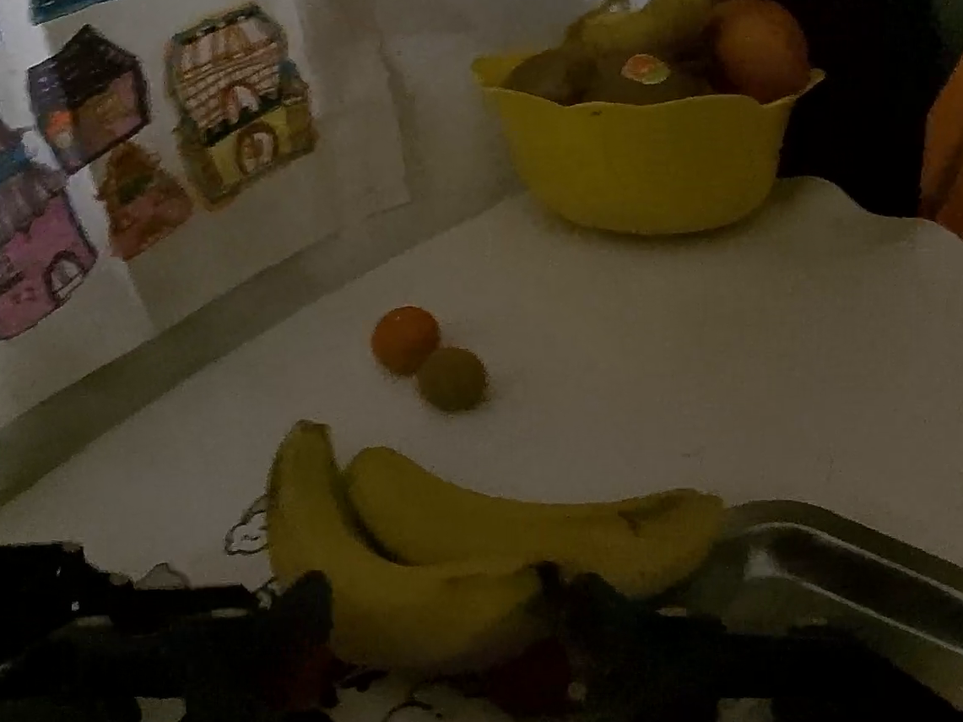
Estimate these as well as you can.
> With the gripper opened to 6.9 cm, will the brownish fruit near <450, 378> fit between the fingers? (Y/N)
Y
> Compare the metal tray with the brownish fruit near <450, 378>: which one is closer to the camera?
The closer one is the metal tray.
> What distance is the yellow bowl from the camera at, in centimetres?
Roughly 28.5 cm from the viewpoint.
